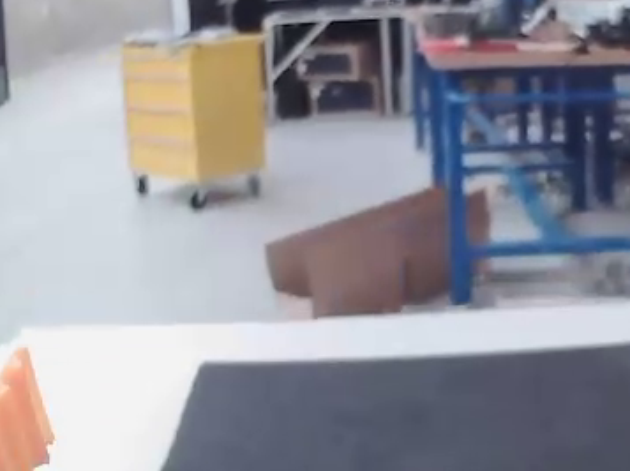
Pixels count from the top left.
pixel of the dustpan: not in frame
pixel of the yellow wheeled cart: (195, 108)
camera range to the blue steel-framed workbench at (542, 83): 3.0 m
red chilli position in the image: not in this picture
